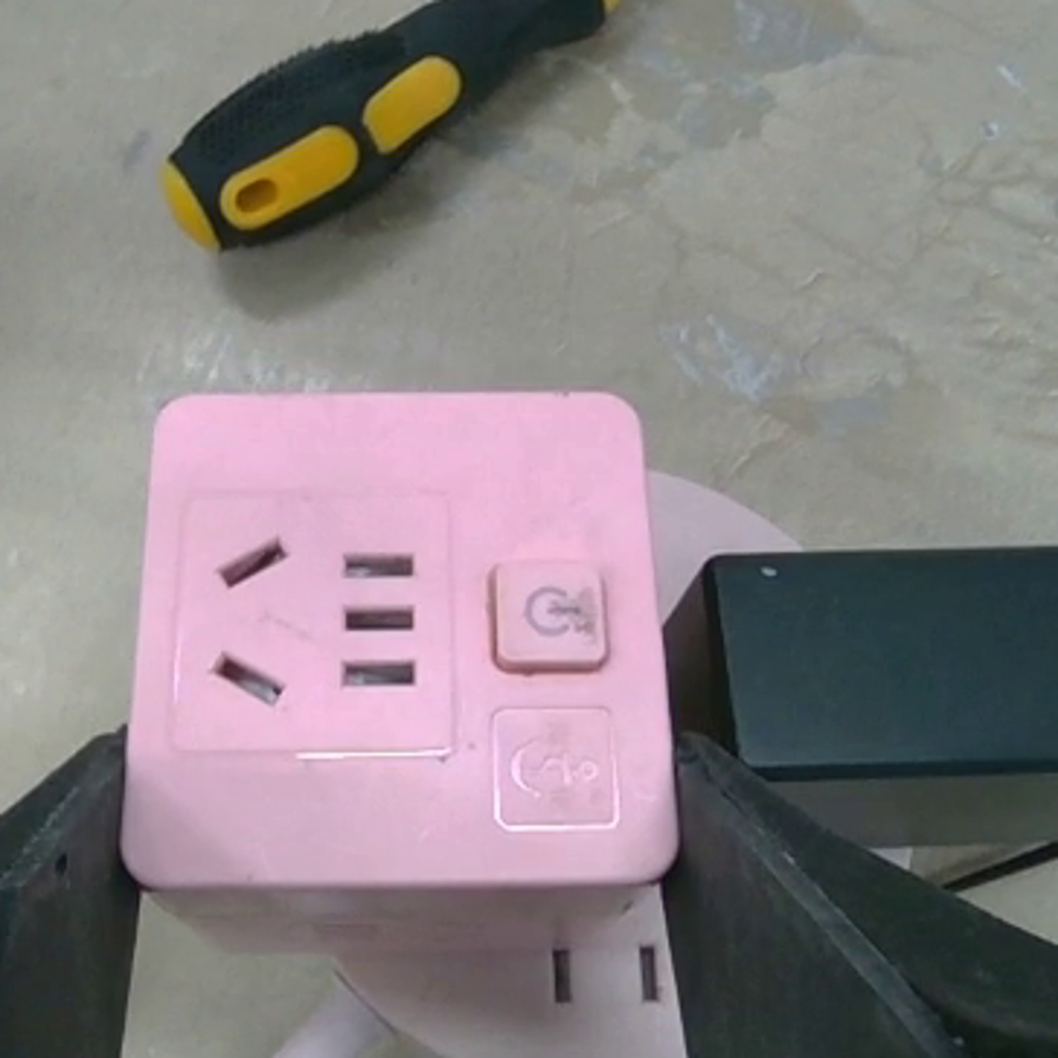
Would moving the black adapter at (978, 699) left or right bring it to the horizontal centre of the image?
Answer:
left
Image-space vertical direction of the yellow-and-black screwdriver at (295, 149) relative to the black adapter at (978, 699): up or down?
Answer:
up
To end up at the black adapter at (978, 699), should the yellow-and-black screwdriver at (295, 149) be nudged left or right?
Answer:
right
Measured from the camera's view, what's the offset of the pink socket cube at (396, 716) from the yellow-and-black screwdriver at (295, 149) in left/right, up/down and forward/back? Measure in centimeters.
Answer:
right 2.2, then down 9.6, then back 10.7
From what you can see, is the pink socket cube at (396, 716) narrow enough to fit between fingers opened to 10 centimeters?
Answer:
Yes.
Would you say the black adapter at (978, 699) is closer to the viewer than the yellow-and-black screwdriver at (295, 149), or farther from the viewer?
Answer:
closer
